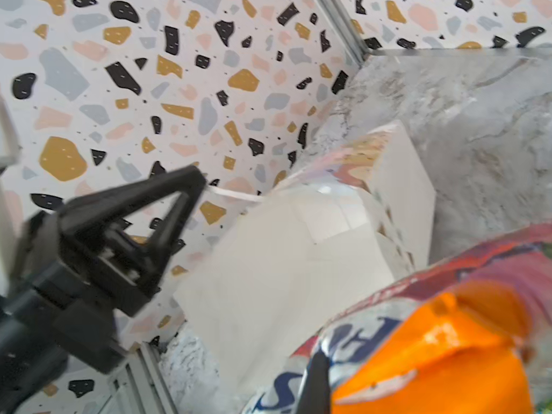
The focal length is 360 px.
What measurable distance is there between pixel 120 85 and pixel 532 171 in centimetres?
62.4

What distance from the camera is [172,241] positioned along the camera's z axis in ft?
0.831

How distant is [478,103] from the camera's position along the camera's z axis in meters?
0.502

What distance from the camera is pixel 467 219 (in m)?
0.431

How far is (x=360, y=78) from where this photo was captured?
74.0 centimetres

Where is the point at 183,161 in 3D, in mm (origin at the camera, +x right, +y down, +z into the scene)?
(-167, -84, 705)

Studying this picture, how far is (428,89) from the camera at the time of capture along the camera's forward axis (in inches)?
23.17

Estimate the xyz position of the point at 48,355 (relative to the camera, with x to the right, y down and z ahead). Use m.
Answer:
(-0.117, 0.071, 0.222)

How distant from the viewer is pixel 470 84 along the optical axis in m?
0.531

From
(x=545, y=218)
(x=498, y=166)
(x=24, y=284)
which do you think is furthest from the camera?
(x=498, y=166)

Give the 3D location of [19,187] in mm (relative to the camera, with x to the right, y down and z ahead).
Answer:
(-371, -32, 599)

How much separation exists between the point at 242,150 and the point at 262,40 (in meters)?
0.211

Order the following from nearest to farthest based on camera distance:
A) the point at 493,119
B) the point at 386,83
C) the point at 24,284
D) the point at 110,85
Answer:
the point at 24,284, the point at 493,119, the point at 110,85, the point at 386,83

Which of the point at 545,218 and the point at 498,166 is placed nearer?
the point at 545,218

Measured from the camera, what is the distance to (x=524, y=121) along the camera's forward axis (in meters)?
0.437

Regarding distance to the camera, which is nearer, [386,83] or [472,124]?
[472,124]

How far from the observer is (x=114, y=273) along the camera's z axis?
22.9 cm

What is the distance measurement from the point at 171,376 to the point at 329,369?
2.079 feet

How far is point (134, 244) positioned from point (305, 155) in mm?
518

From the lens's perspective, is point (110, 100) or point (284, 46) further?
point (284, 46)

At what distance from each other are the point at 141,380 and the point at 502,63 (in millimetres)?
783

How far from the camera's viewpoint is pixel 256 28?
691 millimetres

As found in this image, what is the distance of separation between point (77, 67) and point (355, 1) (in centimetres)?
51.6
